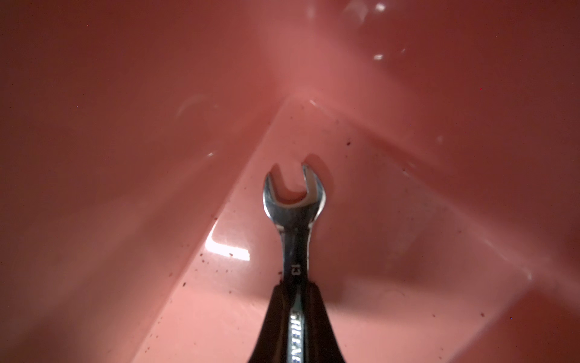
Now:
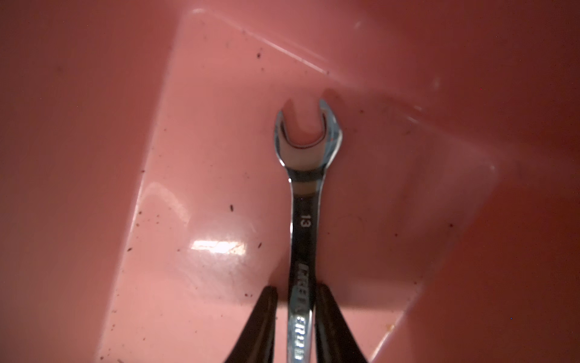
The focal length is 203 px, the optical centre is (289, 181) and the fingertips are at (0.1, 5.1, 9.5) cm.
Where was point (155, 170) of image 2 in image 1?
[225, 220]
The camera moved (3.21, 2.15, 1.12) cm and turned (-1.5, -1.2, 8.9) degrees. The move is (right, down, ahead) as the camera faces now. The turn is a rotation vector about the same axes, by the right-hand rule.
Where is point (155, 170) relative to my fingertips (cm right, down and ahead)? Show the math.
In image 1: (225, 220)
Lens distortion: small
Corrected for the turn = (225, 220) rotated by (1.5, 1.2, -8.9) degrees = (236, 223)
Shift in x = 236 − 155 = 81 px
Pixels from centre = 236 − 289 = -53 px
Depth = (focal length × move right − pixels from centre × move ahead) / shift = (203 × 3.21 − (-53) × 1.12) / 81 = (651.63 − (-59.36)) / 81 = 710.99 / 81 = 8.8 cm
Right of the camera = (x − centre x) × depth / focal length = (155 − 289) × 8.8 / 203 = -5.8 cm
Down from the camera = (y − centre y) × depth / focal length = (170 − 181) × 8.8 / 203 = -0.5 cm
From the fingertips = (right, down, depth) − fingertips = (-5.8, -0.5, 8.8) − (0.1, 5.1, 9.5) = (-5.9, -5.6, -0.7) cm
Would the fingertips close on that exact spot? no
